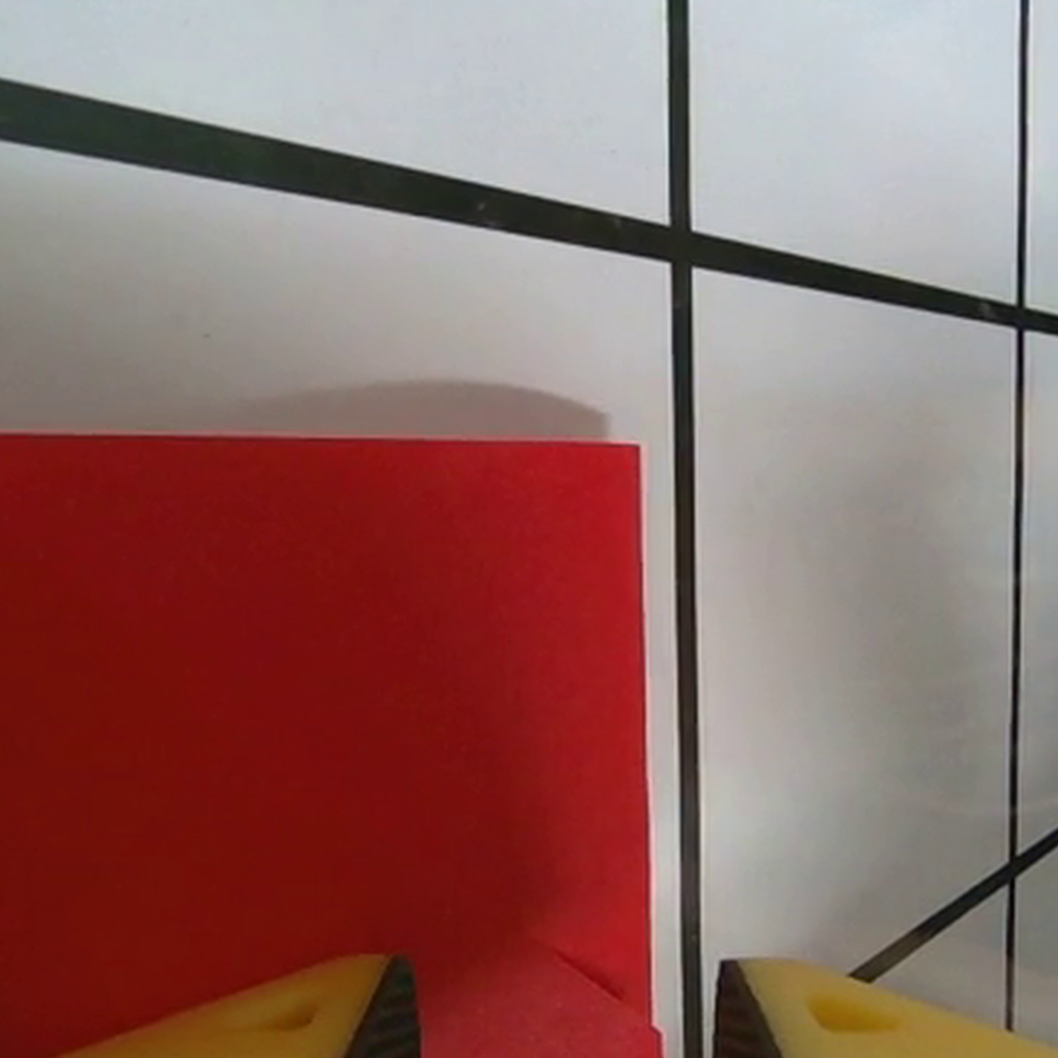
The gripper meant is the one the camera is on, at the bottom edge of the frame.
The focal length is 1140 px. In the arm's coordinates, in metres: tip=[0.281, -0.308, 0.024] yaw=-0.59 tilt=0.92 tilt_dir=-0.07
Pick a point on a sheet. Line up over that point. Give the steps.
Sheet: pixel (209, 704)
Spot straight below the gripper: (479, 976)
Gap right in the picture ~ -0.026 m
Gap up in the picture ~ 0.027 m
Picture right, in the arm's axes = (cos(yaw), sin(yaw)) = (cos(-0.59), sin(-0.59)) = (0.831, -0.556)
Picture up, in the arm's axes = (-sin(yaw), cos(yaw)) = (0.556, 0.831)
Move = gap right * picture right + gap up * picture up = -0.026 * (0.831, -0.556) + 0.027 * (0.556, 0.831) = (-0.007, 0.037) m
Target = tip + move = (0.281, -0.308) + (-0.007, 0.037) = (0.274, -0.271) m
Length of the move = sqrt((-0.007)**2 + 0.037**2) = 0.038 m
Already lined up (within 0.02 m)? 0.038 >= 0.02, so no
